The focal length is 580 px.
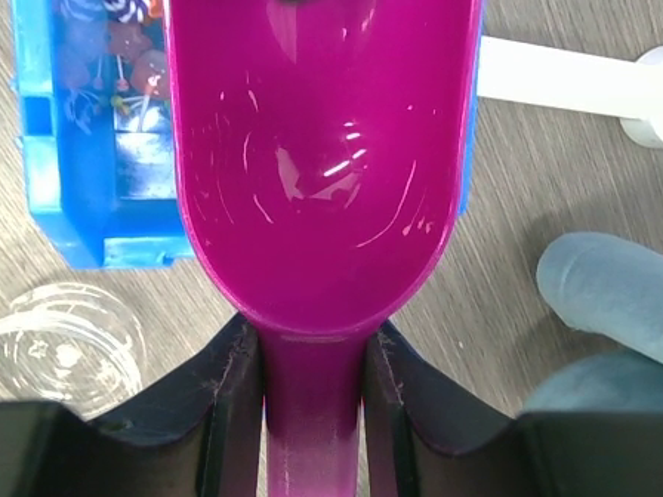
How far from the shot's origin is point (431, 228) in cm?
12.1

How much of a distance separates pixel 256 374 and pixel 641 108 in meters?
0.30

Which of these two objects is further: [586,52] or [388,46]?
[586,52]

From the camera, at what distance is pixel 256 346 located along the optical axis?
11.9 cm

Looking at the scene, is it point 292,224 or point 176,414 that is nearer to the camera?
point 176,414

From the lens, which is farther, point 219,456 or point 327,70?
point 327,70

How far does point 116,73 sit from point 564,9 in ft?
0.79

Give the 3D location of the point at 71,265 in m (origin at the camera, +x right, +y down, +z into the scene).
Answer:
(-0.105, 0.007, 0.233)

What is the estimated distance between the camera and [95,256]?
0.23m

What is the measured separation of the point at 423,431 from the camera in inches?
2.82

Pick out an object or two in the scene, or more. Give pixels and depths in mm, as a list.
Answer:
- magenta scoop (317,90): 133 mm

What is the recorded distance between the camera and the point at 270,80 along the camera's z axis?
13.0 cm

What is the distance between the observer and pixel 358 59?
129 mm

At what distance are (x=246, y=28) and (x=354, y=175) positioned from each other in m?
0.04

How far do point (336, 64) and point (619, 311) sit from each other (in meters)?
0.20

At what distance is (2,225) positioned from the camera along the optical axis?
0.29 metres

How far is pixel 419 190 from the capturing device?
124mm

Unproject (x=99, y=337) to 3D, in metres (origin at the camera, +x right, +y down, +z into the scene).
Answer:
(-0.115, 0.044, 0.285)
